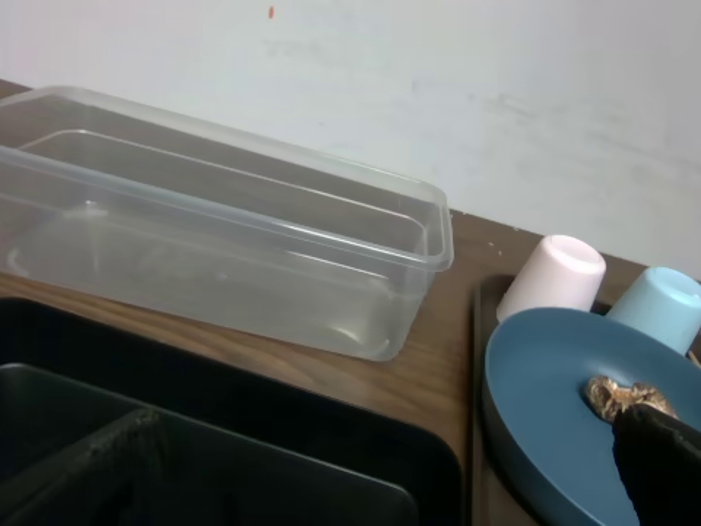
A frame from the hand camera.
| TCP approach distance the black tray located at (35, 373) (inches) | 5.5 |
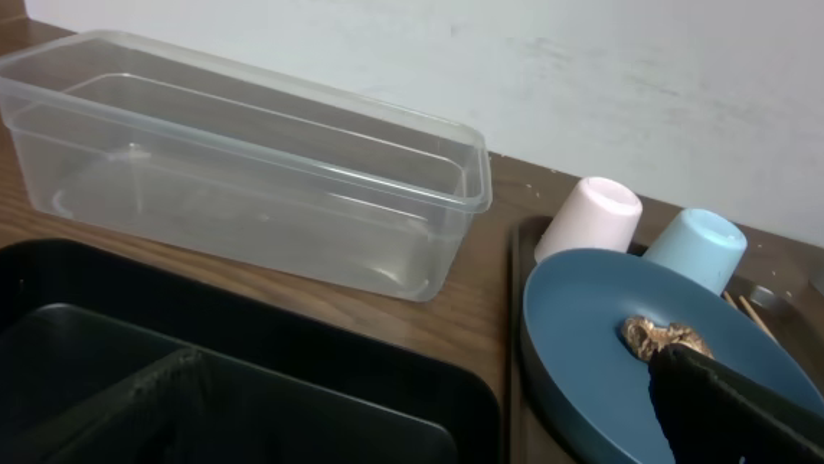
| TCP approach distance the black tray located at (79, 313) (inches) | 5.5 |
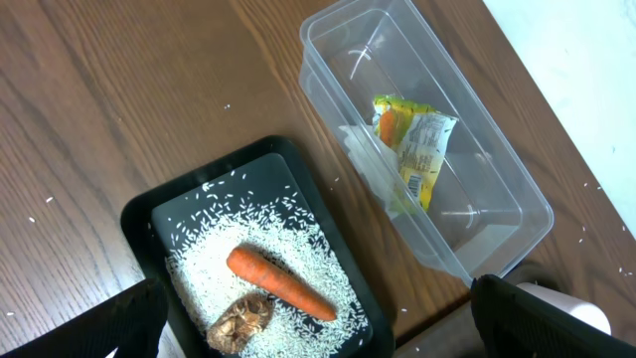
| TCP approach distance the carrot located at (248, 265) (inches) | 7.4 |
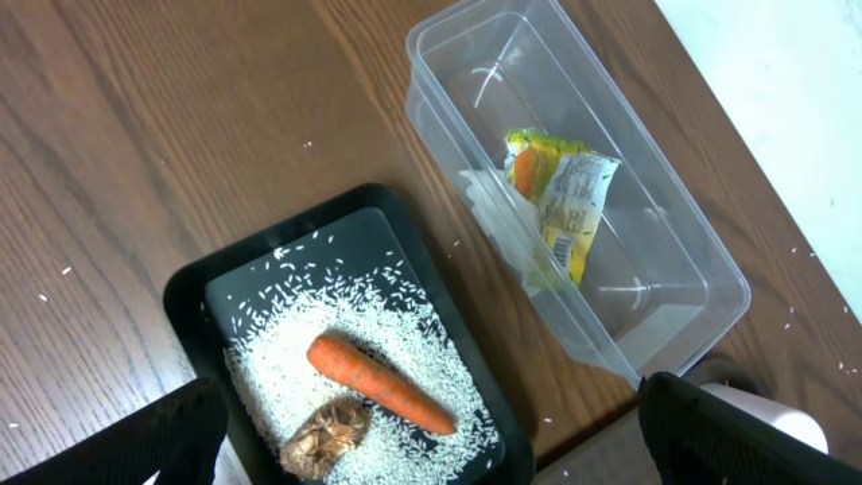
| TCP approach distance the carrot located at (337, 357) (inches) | 7.4 |
